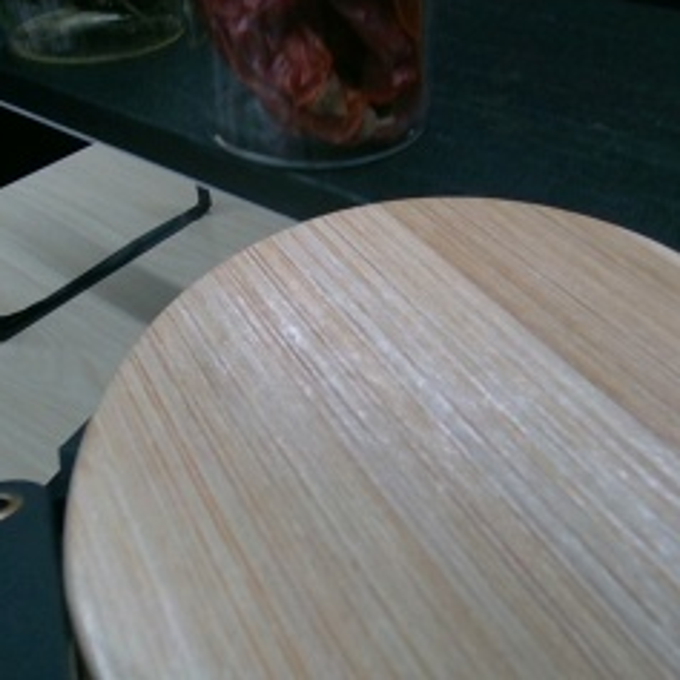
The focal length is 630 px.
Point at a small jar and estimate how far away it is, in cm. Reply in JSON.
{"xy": [319, 64], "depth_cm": 14.6}
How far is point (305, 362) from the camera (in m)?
0.077
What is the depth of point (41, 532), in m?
0.069
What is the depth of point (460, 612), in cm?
5.6
